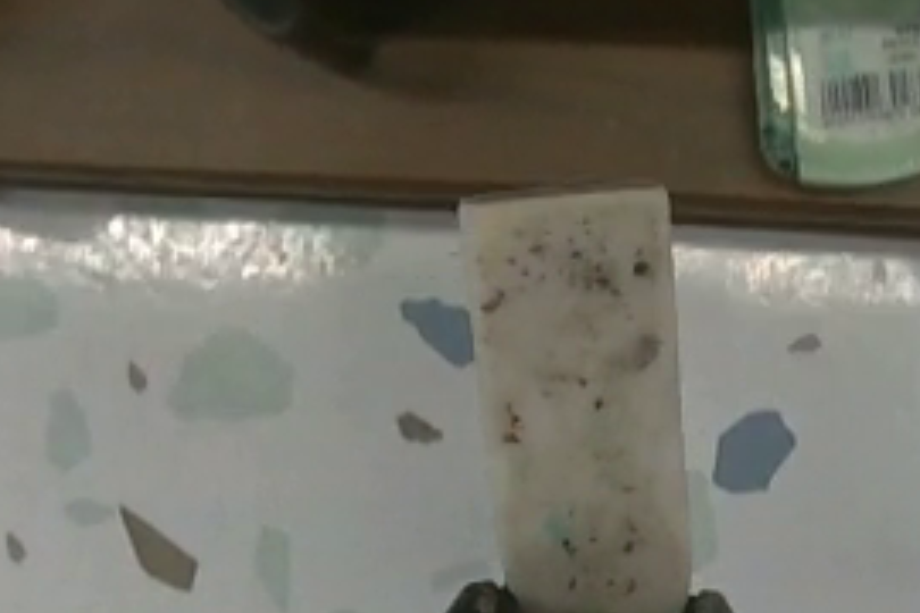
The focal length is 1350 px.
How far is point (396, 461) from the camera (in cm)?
23.5
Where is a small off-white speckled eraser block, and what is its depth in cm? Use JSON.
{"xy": [577, 349], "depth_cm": 12.6}
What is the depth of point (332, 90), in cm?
18.5
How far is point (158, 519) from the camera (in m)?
0.237
